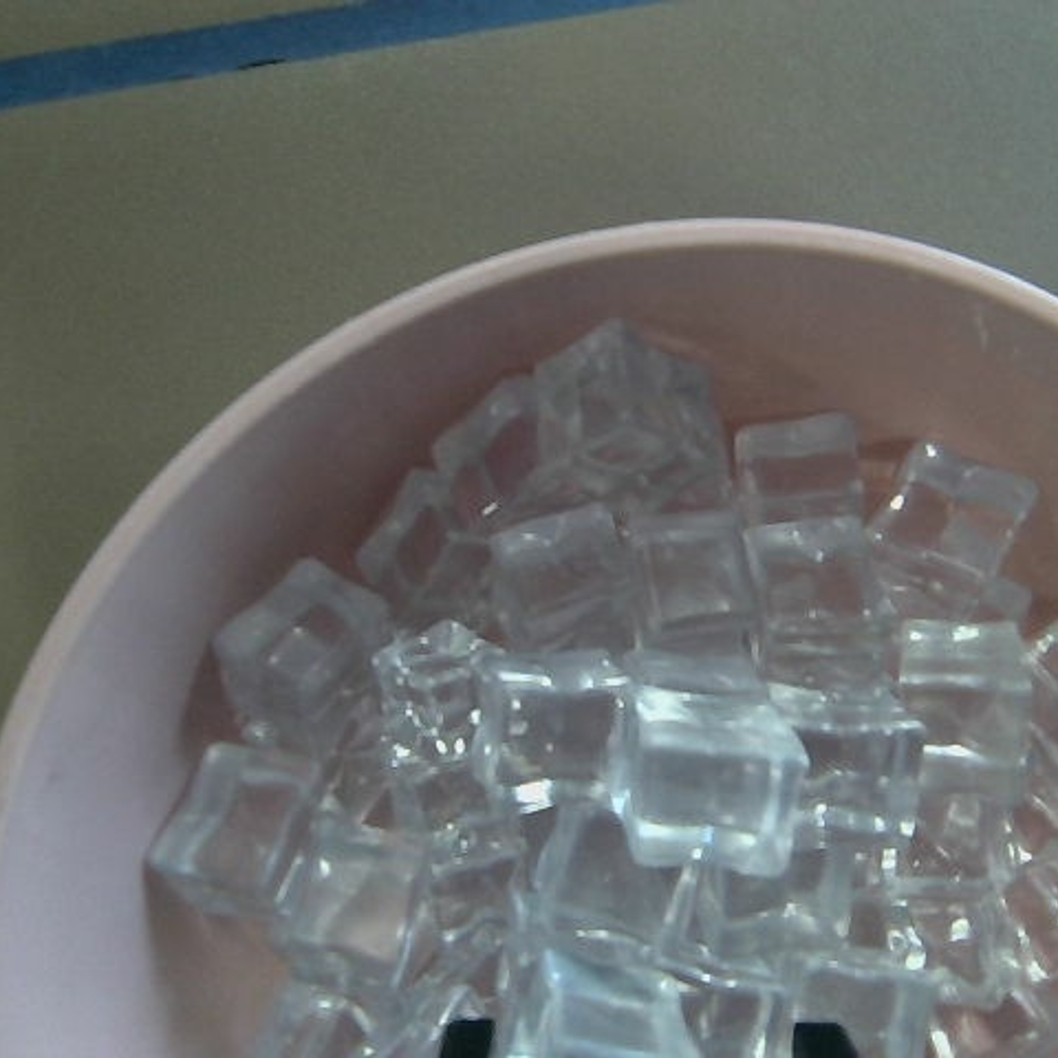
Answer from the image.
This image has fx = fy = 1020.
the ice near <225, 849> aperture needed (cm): 2
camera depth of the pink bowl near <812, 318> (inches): 6
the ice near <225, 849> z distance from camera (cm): 17
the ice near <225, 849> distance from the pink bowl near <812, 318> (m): 0.13
